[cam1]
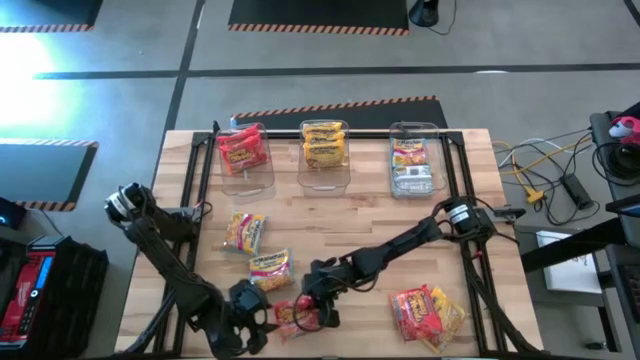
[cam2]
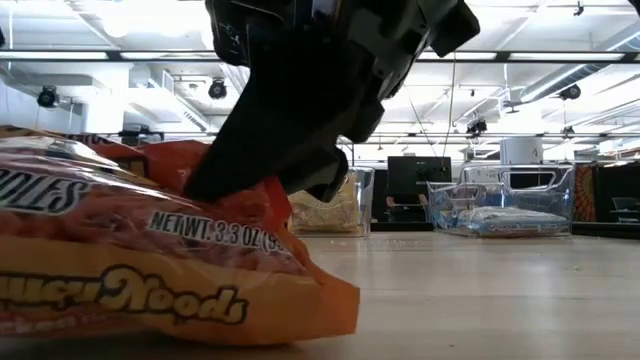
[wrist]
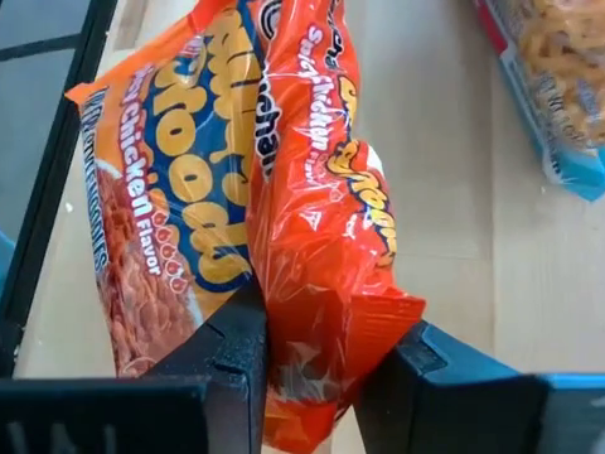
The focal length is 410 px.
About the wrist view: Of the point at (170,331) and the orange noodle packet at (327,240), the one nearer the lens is the orange noodle packet at (327,240).
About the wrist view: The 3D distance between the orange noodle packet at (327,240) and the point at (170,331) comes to 53 millimeters.
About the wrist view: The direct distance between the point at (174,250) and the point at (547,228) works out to 112 millimeters.
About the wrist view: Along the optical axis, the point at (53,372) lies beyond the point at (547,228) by 31 millimeters.
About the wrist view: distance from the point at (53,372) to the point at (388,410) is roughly 149 millimeters
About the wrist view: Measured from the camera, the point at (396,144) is 152 millimeters away.
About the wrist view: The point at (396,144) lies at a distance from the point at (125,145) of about 93 millimeters.
